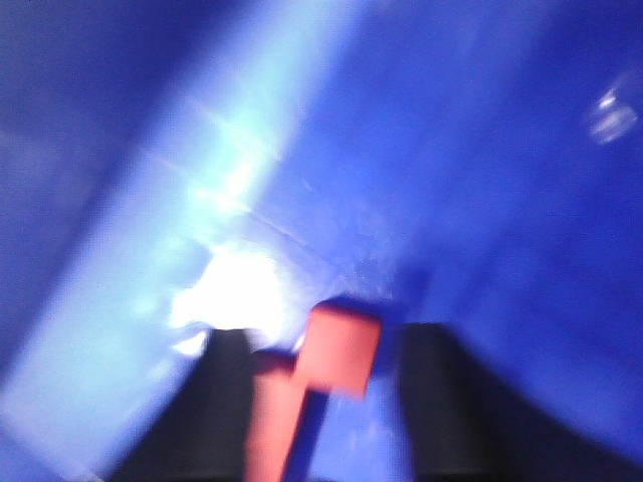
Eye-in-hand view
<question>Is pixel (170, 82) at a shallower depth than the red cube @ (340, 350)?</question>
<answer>No</answer>
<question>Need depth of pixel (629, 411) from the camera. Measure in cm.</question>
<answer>22.8 cm</answer>
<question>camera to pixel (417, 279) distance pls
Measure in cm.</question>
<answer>24.8 cm</answer>
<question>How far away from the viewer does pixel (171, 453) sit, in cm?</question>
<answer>7.5 cm</answer>
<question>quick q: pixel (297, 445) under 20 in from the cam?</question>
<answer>Yes</answer>
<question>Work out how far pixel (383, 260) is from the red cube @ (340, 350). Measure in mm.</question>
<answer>51 mm</answer>
